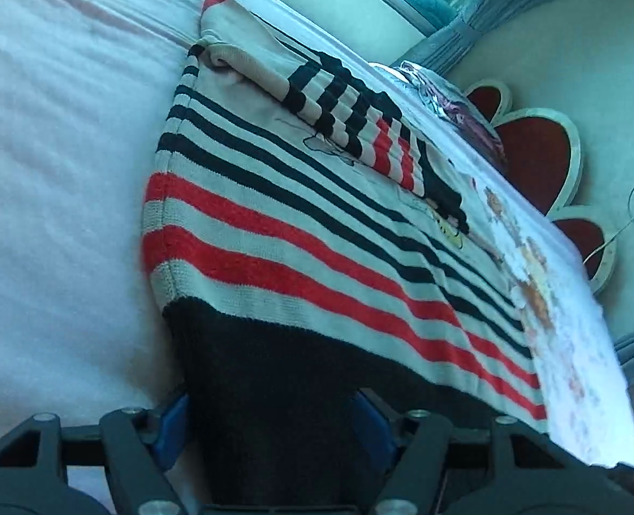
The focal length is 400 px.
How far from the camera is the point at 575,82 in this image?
1.676 metres

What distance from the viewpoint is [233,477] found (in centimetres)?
12.3

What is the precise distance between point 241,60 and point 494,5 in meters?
2.171

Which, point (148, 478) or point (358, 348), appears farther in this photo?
point (358, 348)

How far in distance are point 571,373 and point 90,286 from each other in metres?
0.701

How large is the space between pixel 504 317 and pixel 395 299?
22.3cm

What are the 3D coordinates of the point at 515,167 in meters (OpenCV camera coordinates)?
(0.976, -0.457, 1.772)

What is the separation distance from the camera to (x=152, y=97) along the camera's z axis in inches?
9.13

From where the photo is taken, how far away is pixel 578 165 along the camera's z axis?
147.8 cm

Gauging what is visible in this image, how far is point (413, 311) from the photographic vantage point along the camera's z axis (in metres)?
0.289

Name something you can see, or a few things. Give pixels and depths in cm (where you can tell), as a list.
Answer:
- black hem band (267, 377)
- scalloped headboard (542, 151): 166.6 cm
- striped sweater (289, 237): 23.2 cm

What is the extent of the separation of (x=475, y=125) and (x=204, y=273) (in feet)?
4.985

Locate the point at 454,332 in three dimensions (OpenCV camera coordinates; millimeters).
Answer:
(109, 56, 299)

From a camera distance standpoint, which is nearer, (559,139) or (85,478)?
(85,478)

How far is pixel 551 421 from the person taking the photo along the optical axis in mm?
394

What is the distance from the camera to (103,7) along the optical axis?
262 mm

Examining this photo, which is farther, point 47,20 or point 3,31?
point 47,20

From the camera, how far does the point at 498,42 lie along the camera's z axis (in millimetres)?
1958
